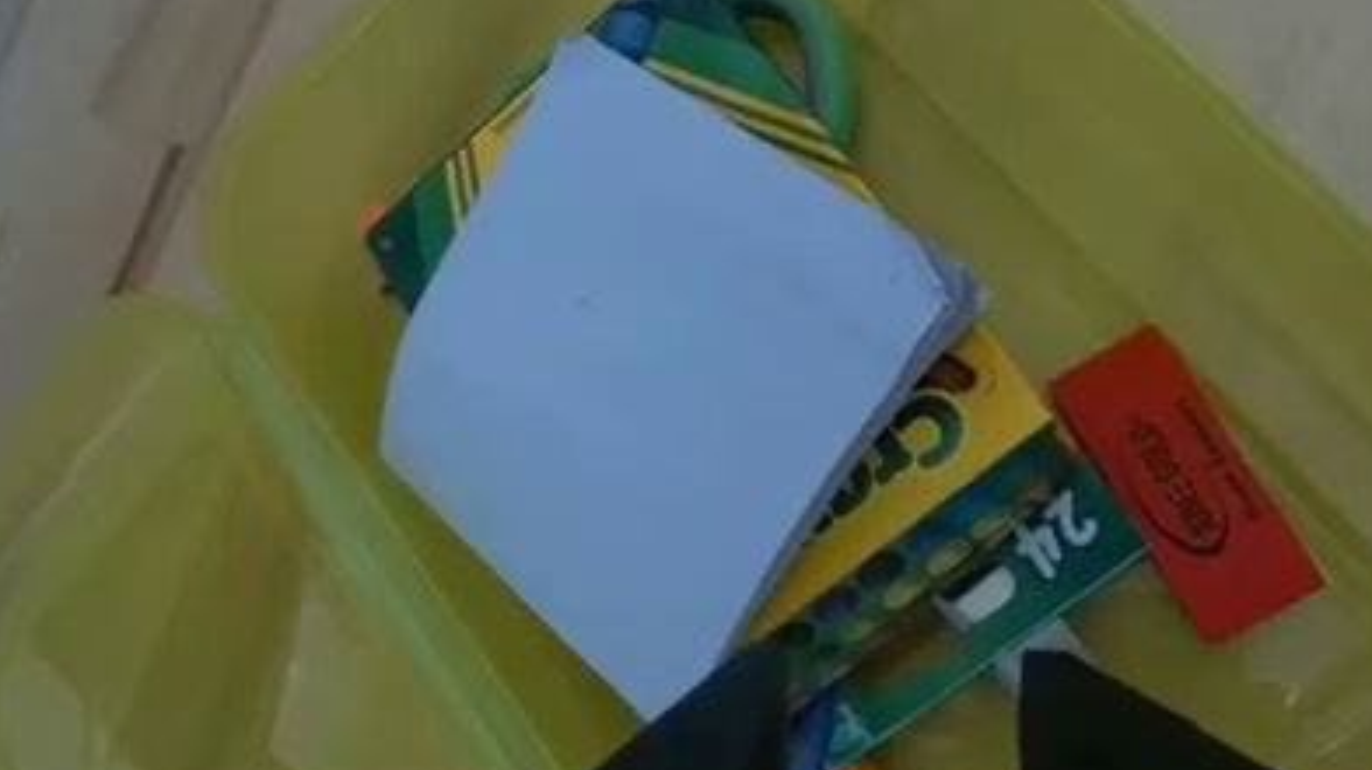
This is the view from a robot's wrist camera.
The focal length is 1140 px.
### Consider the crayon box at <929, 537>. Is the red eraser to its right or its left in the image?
right

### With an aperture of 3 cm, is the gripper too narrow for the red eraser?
no

